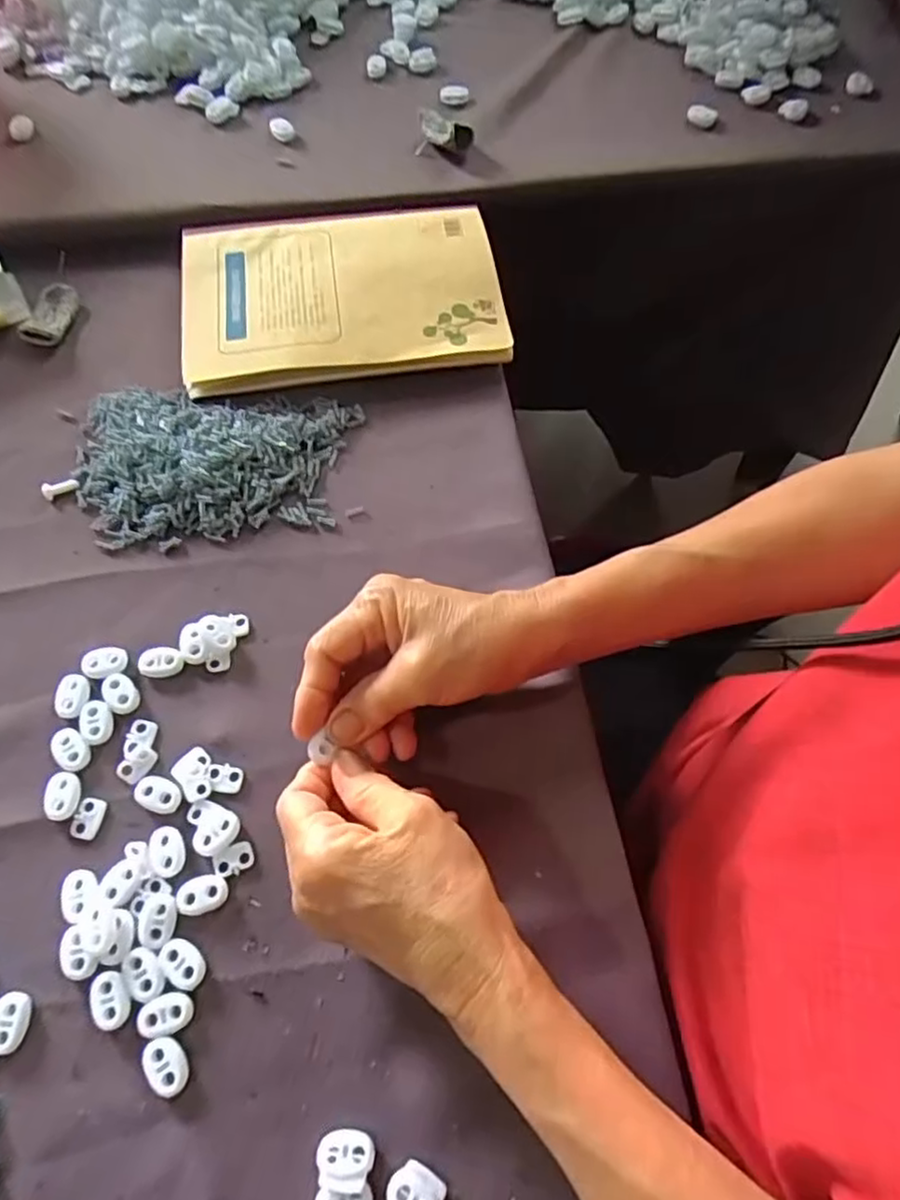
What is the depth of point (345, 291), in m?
0.449
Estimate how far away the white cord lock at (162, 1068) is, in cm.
28.6
